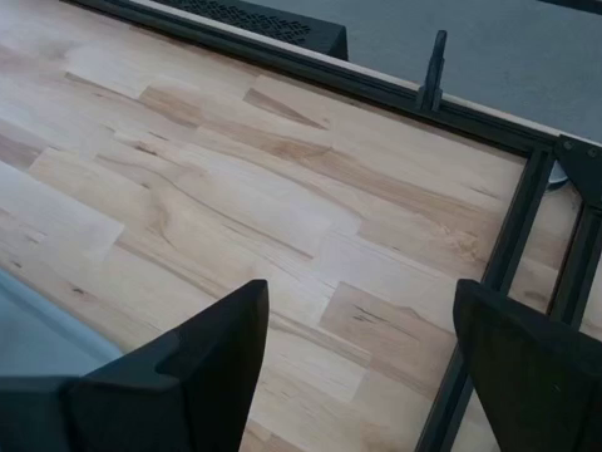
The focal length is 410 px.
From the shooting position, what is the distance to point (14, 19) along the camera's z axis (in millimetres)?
573

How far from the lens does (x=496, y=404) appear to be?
8.2 cm

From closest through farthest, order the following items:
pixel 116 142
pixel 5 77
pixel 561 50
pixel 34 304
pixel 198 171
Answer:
pixel 34 304 → pixel 198 171 → pixel 116 142 → pixel 5 77 → pixel 561 50

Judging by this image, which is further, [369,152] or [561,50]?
[561,50]

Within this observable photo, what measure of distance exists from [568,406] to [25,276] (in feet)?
1.516

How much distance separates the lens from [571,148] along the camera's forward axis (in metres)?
0.345

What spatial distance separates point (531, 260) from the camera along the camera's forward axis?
333 mm

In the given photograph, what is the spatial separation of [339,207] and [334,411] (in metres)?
0.176

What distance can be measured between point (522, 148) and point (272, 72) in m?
0.278

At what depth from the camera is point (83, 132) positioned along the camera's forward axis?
46.9cm

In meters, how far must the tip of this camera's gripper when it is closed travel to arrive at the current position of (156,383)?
0.063

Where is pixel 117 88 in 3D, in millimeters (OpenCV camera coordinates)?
(-216, -162, 490)

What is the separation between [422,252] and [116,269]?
285 mm

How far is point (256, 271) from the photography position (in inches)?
14.55

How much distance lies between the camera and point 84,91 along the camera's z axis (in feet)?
1.631

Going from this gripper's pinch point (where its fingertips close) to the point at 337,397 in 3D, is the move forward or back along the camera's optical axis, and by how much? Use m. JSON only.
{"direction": "forward", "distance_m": 0.207}

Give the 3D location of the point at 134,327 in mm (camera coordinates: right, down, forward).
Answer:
(-147, 90, 366)

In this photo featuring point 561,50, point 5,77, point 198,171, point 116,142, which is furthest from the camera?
point 561,50

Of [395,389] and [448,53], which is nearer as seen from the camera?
[395,389]

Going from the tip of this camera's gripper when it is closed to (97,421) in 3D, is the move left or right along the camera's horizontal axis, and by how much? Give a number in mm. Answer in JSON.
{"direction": "left", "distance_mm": 39}

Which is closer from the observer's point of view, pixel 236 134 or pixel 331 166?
pixel 331 166

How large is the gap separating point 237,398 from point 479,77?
1623mm

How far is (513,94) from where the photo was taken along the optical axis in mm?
1392

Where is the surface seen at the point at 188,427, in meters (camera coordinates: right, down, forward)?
(-0.017, 0.031, 0.063)

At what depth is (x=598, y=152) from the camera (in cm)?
33.8

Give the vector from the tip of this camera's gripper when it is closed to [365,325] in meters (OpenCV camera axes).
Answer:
(0.037, 0.064, 0.226)

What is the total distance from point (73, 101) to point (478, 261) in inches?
19.00
